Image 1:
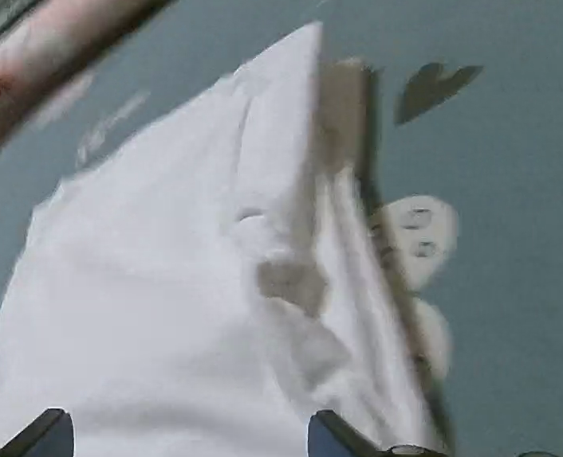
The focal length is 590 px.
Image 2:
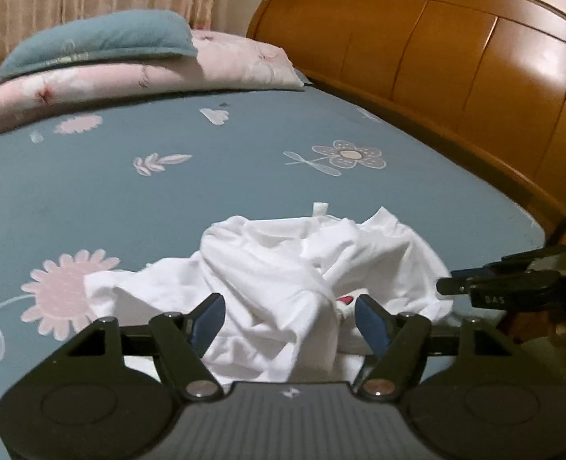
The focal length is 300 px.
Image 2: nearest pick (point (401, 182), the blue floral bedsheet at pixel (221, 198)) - the blue floral bedsheet at pixel (221, 198)
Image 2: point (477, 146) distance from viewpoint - 0.648 m
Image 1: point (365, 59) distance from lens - 0.336 m
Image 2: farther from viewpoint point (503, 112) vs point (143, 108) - point (143, 108)
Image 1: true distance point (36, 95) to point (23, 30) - 0.137 m
